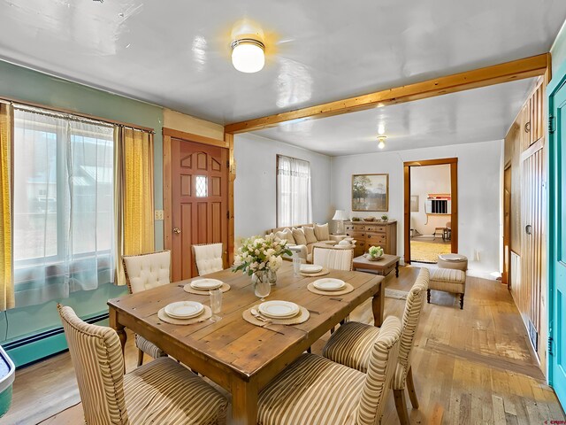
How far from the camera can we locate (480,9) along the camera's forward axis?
170 centimetres

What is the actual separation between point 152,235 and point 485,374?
3.42 m

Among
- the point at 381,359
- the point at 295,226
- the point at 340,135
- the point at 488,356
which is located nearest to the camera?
the point at 381,359

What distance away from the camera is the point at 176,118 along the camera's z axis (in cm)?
361

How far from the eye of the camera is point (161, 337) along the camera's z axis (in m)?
1.43

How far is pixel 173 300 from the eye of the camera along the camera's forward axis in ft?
6.00

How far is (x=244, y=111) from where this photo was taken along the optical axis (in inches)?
142

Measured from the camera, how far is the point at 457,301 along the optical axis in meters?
3.88

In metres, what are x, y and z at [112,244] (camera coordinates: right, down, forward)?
(-1.76, 0.33, 2.95)

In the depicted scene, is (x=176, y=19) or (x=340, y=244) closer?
(x=176, y=19)

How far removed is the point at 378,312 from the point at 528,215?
204 centimetres

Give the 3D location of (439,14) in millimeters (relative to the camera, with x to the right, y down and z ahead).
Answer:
(955, -1203, 1740)

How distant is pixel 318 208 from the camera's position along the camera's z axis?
6.91 m

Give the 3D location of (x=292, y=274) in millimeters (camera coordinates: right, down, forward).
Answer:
(80, 536, 2459)

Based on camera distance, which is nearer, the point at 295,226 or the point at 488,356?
the point at 488,356

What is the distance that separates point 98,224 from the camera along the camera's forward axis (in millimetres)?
2838

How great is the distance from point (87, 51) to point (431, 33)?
247 cm

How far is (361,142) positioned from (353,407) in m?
5.00

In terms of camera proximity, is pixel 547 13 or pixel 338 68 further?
pixel 338 68

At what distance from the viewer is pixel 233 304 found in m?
1.77

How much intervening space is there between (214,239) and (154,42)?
266 cm

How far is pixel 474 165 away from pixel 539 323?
158 inches

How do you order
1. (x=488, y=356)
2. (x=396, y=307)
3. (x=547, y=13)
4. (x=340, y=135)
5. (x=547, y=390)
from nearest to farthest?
(x=547, y=13) → (x=547, y=390) → (x=488, y=356) → (x=396, y=307) → (x=340, y=135)
